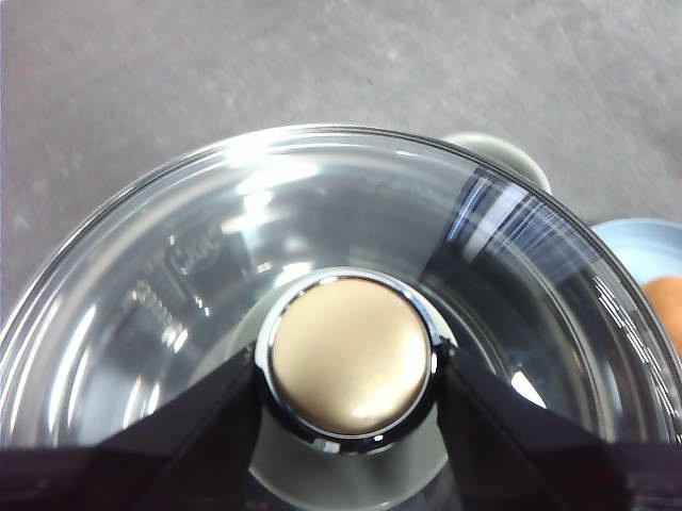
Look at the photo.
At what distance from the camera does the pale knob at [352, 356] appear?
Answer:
Roughly 0.106 metres.
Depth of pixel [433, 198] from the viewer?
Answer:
Roughly 0.222 metres.
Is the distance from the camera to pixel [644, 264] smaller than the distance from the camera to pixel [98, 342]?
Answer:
Nope.
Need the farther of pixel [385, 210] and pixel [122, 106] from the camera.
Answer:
Pixel [122, 106].
